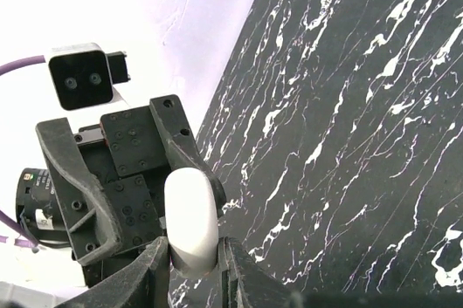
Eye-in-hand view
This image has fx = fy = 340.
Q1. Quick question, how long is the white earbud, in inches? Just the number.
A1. 1.9

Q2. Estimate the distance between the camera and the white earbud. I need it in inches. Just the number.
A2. 5.6

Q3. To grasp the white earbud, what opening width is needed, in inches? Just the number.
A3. 0.8

